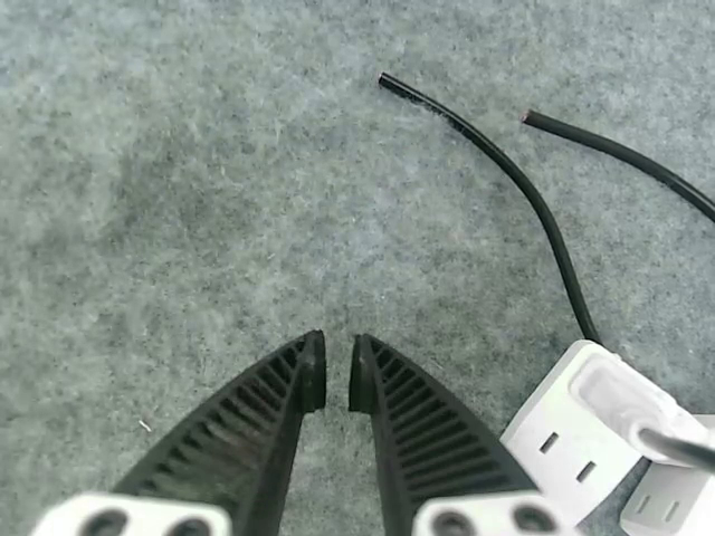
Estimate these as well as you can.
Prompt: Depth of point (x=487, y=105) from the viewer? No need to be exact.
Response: About 19 cm.

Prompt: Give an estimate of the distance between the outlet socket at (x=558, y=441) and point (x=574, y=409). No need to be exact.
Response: About 1 cm.

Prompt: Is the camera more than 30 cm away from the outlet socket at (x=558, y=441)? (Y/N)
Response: N.

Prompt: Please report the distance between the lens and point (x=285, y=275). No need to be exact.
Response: About 16 cm.

